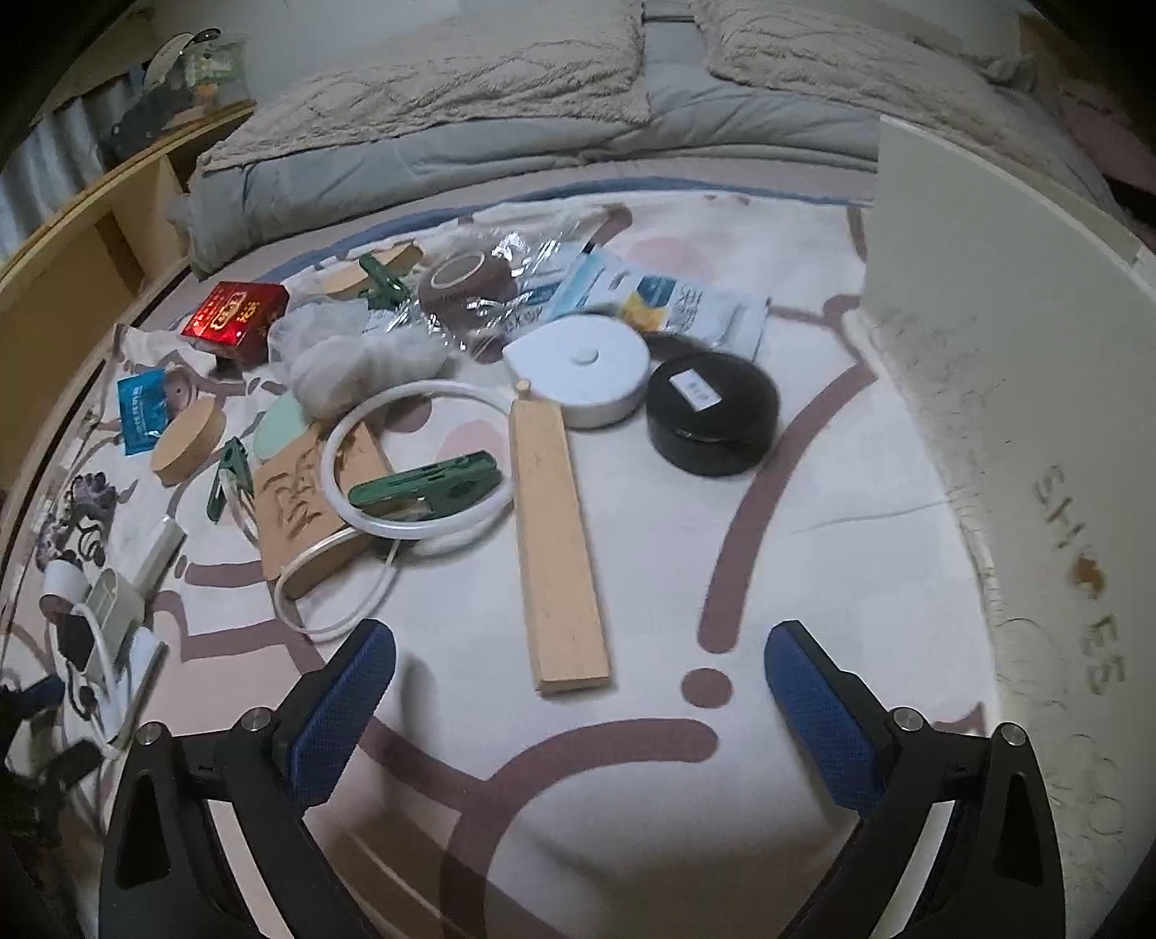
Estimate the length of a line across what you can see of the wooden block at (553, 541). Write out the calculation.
True size ≈ 1.9 cm
Opposite edges: (519, 548), (585, 536)
Size in the image = sqrt((585 - 519)^2 + (548 - 536)^2) = 67 px
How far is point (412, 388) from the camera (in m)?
0.176
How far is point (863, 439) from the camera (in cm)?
14.5
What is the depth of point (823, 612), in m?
0.113
